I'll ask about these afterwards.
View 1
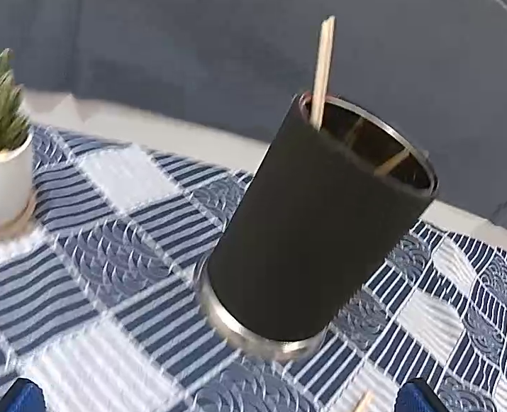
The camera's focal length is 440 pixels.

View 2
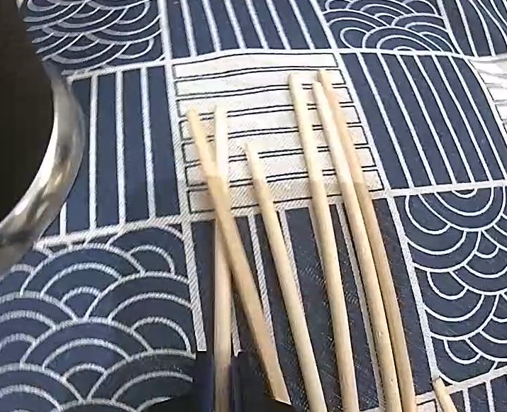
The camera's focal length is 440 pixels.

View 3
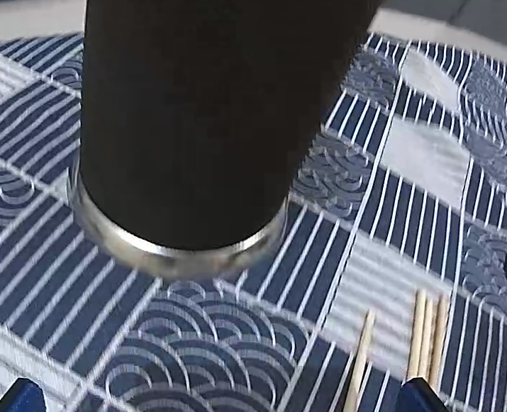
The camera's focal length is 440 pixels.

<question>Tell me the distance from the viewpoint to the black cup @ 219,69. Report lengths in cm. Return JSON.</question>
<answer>{"answer_cm": 12.5}</answer>
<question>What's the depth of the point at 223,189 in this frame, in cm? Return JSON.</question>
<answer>{"answer_cm": 16.7}</answer>
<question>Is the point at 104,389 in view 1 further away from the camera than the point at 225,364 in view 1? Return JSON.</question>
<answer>{"answer": false}</answer>
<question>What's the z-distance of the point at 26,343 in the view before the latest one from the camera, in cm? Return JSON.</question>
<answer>{"answer_cm": 11.1}</answer>
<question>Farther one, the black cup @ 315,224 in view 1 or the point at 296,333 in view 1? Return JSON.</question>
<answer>{"answer": "point at 296,333 in view 1"}</answer>
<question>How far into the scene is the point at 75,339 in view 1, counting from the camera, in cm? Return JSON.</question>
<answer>{"answer_cm": 24.6}</answer>
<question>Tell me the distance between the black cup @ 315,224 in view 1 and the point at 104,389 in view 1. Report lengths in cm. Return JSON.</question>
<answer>{"answer_cm": 15.7}</answer>
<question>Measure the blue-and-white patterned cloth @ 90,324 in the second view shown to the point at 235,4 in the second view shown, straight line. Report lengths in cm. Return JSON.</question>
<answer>{"answer_cm": 15.2}</answer>
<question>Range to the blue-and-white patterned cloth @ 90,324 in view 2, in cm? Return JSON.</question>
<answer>{"answer_cm": 11.7}</answer>
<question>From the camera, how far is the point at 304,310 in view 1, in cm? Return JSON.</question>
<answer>{"answer_cm": 28.2}</answer>
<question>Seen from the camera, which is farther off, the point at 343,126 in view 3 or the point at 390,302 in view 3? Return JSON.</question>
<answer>{"answer": "point at 343,126 in view 3"}</answer>
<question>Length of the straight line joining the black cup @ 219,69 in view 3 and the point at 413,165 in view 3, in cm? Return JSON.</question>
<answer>{"answer_cm": 22.2}</answer>
